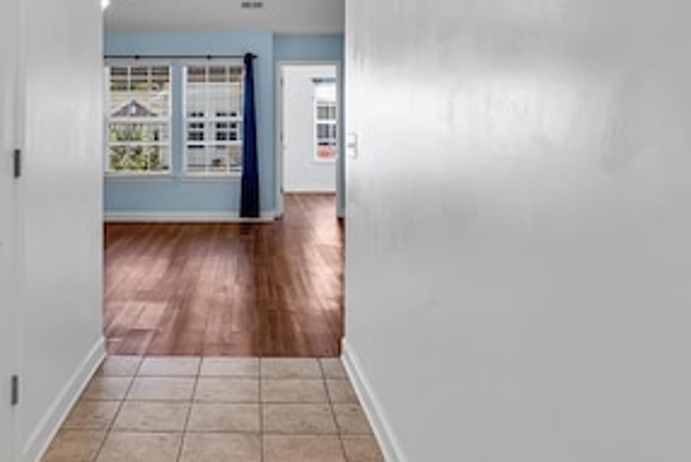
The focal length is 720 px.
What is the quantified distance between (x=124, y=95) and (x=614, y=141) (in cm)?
847

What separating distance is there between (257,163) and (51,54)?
6501mm

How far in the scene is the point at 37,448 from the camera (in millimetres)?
2540

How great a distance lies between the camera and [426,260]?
86.5 inches

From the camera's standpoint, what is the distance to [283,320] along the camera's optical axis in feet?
15.0

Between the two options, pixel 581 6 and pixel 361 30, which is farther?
pixel 361 30

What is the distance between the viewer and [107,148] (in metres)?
8.79

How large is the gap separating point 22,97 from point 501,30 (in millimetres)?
1554

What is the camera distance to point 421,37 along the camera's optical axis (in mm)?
2160

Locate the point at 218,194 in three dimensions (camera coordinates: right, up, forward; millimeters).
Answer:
(-1642, 475, 9161)

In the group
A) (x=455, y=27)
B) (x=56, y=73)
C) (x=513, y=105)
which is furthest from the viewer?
(x=56, y=73)

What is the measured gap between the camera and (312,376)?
3.59 meters

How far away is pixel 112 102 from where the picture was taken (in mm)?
8730

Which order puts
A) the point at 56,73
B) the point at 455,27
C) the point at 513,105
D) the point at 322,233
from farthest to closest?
1. the point at 322,233
2. the point at 56,73
3. the point at 455,27
4. the point at 513,105

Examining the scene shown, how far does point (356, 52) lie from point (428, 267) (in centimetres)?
158

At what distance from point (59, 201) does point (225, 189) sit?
645 centimetres

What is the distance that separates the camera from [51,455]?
260 cm

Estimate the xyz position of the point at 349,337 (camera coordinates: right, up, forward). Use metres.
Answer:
(-0.01, -0.50, 3.71)

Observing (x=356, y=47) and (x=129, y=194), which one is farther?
(x=129, y=194)

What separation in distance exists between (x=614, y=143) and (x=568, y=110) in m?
0.15

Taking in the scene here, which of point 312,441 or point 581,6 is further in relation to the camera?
point 312,441

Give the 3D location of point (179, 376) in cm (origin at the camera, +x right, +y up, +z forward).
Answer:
(-80, -67, 347)

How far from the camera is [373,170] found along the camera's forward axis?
10.1ft
